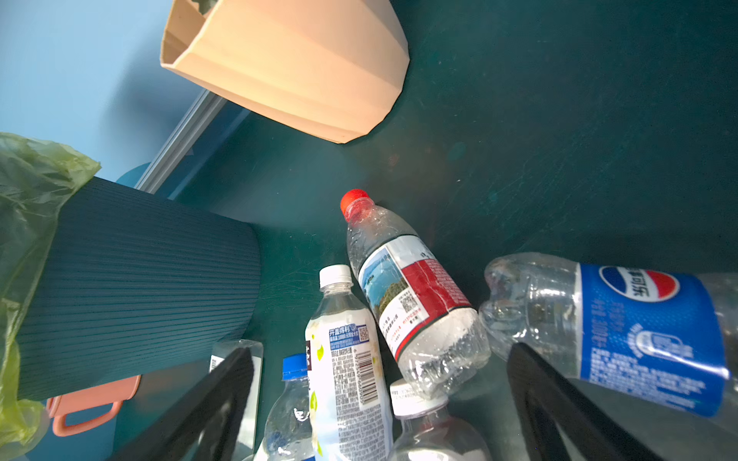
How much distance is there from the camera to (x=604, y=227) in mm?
169

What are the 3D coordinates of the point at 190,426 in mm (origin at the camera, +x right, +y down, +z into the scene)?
(-46, 51, 66)

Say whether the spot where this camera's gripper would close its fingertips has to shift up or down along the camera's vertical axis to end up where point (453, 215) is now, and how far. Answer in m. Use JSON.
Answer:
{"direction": "up", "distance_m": 0.050}

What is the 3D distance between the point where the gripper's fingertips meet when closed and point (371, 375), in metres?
0.13

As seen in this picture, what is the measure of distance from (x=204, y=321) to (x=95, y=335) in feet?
0.31

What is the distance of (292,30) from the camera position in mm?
181

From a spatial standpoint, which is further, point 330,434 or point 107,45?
point 107,45

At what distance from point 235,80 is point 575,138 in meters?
0.26

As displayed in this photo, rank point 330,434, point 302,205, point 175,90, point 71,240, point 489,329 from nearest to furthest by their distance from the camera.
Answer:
1. point 489,329
2. point 330,434
3. point 71,240
4. point 302,205
5. point 175,90

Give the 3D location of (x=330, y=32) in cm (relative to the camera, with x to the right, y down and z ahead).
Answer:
(-3.1, -13.1, 19.8)

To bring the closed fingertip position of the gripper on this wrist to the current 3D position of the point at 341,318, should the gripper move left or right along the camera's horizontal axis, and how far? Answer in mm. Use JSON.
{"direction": "left", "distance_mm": 23}

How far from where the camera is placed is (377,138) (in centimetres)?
30.3

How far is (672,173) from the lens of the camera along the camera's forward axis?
0.510 feet

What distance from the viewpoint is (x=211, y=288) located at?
321mm

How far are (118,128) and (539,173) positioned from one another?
686mm

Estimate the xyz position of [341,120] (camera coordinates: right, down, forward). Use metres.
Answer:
(-0.031, -0.092, 0.271)

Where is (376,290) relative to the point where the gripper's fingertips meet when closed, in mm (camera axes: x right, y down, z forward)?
(5, 0, 88)

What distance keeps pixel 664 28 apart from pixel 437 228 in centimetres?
19.7

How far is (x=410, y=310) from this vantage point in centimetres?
16.2

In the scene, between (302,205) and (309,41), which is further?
(302,205)

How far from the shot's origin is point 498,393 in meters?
0.18

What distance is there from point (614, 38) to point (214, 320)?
1.548 feet

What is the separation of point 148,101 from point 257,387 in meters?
0.49

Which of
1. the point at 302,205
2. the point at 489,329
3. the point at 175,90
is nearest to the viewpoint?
the point at 489,329

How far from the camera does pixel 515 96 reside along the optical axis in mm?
221

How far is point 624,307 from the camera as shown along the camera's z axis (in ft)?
0.37

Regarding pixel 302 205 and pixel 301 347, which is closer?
pixel 301 347
